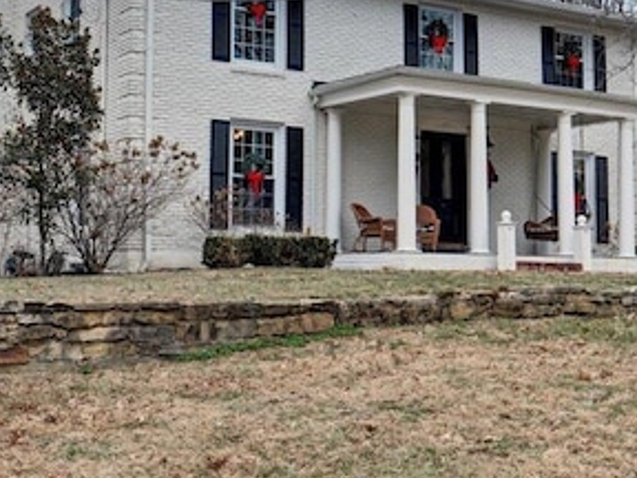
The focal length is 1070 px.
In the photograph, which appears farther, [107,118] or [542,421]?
[107,118]

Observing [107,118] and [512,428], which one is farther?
[107,118]

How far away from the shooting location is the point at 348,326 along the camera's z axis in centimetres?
999

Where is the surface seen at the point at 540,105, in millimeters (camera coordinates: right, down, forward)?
(3488, -2104, 16787)

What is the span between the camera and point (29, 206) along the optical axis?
14.5 meters

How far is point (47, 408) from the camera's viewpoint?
7.48 meters

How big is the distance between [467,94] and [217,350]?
8.07m

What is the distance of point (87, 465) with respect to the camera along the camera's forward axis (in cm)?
614

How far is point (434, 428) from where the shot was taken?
6744mm

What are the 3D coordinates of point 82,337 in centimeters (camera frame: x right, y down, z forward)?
(-192, 80, 877)

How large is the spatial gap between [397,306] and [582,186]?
10.3 m

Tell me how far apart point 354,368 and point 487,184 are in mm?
9842

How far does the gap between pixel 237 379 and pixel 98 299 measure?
1681mm

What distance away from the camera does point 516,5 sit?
1844cm

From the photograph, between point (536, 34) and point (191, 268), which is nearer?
point (191, 268)

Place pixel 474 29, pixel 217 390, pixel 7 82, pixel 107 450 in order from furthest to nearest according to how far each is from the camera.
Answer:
pixel 474 29 → pixel 7 82 → pixel 217 390 → pixel 107 450

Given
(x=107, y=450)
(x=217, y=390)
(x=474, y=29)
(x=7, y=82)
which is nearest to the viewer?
(x=107, y=450)

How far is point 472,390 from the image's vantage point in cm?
769

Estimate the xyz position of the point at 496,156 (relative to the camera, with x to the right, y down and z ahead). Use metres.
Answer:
(3.10, -1.45, 18.69)

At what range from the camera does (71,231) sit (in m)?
14.4

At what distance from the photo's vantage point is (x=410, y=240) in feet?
50.6

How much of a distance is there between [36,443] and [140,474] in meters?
0.97

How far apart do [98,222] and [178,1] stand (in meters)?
3.53
